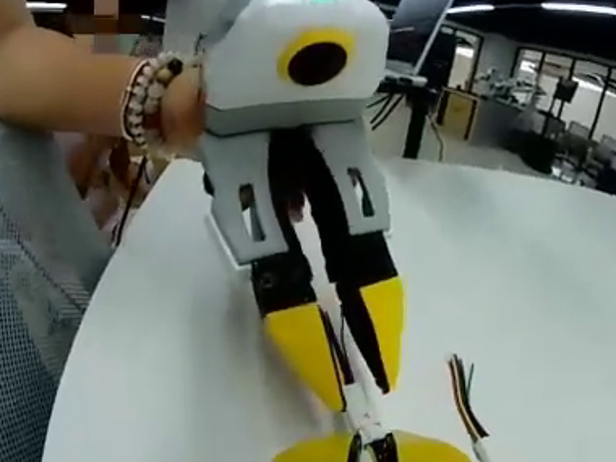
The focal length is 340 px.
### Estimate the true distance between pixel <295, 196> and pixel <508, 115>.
5143 mm

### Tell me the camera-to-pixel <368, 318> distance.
138 mm

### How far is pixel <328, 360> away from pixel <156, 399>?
118 mm

